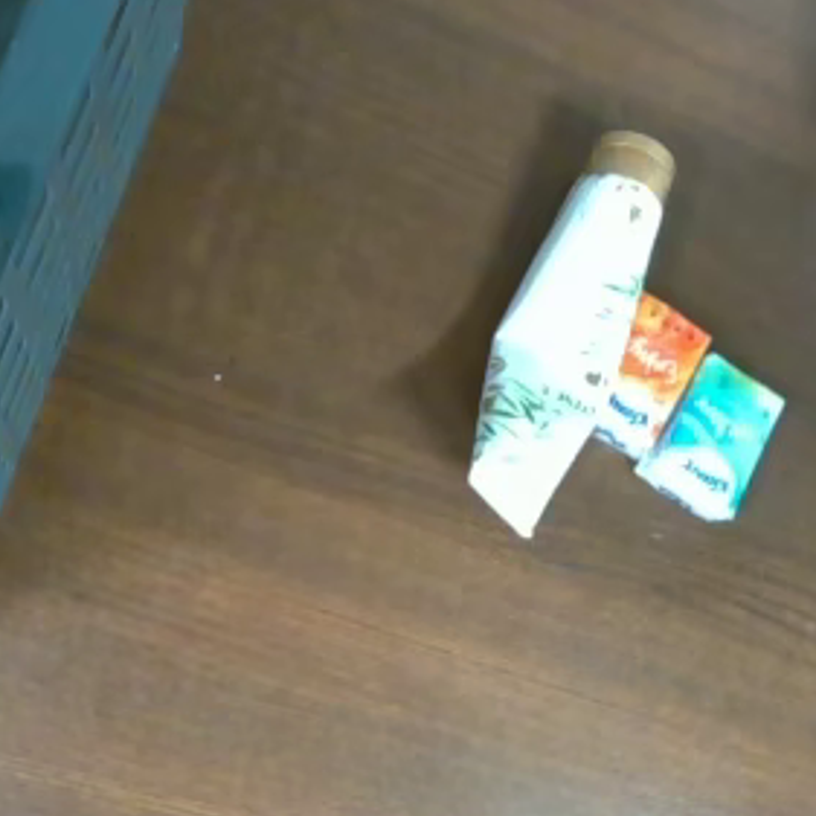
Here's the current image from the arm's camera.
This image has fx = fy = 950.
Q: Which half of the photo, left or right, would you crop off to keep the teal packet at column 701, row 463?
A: left
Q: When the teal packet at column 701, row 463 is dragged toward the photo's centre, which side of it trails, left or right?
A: right
